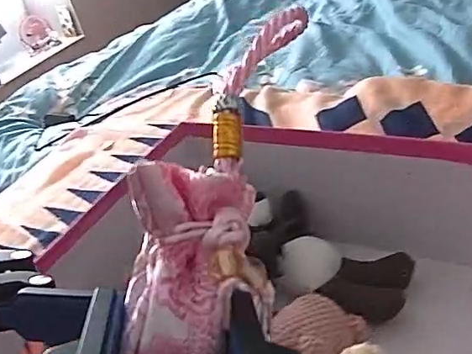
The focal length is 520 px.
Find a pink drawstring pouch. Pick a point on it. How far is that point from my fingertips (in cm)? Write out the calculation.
Where the fingertips would meet: at (174, 318), depth: about 12.9 cm
Pink drawstring pouch: at (192, 264), depth: about 11.4 cm
Forward = object depth - fingertip depth = 11.4 - 12.9 = -1.5 cm
Right of the fingertips: about 0.4 cm
Down from the fingertips: about -1.7 cm
Distance = sqrt(forward^2 + right^2 + down^2) = sqrt((-1.5)^2 + 0.4^2 + (-1.7)^2) = 2.3 cm
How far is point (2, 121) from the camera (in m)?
1.20
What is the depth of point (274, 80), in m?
0.87
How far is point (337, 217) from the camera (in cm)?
36.4
